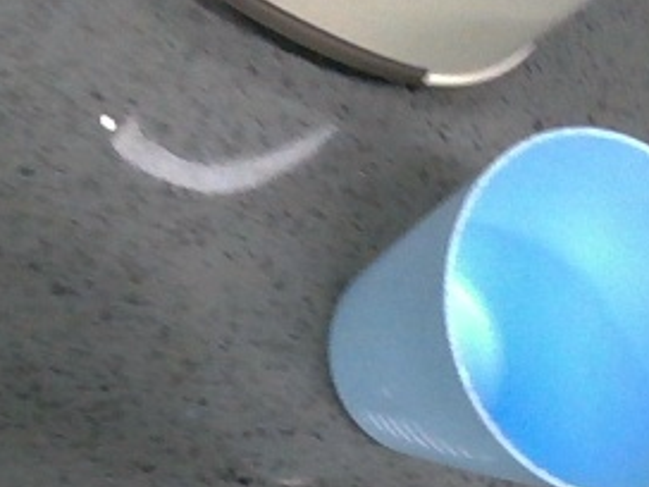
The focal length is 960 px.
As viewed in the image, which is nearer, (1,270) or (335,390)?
(1,270)

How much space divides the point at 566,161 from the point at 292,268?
8.3 cm

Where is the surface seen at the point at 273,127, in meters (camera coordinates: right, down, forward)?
(-0.015, -0.033, 0.277)

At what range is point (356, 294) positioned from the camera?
0.248 meters

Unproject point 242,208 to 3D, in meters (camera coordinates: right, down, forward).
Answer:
(-0.023, -0.009, 0.267)

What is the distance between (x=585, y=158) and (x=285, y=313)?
9.0 centimetres

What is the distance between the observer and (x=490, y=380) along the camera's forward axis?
0.903 feet

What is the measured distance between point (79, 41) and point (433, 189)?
0.367 ft

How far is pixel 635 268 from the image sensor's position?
0.240 metres

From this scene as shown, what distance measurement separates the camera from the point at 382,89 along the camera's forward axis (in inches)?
11.63

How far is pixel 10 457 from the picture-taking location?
225 millimetres

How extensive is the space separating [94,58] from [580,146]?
129 mm

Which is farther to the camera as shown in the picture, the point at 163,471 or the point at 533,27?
the point at 533,27

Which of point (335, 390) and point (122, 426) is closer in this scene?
point (122, 426)

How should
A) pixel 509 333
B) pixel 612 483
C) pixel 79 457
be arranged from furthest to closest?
1. pixel 509 333
2. pixel 79 457
3. pixel 612 483

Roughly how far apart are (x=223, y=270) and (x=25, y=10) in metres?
0.087

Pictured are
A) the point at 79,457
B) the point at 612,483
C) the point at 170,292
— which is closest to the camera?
the point at 612,483

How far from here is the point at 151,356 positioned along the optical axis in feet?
0.806

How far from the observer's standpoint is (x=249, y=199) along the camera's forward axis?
26.8cm

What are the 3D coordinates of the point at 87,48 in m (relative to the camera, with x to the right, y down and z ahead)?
(-0.065, -0.053, 0.259)

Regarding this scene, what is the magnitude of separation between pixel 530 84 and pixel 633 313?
0.344ft

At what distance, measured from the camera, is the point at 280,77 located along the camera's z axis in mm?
282

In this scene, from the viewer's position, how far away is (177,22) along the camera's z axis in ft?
0.895
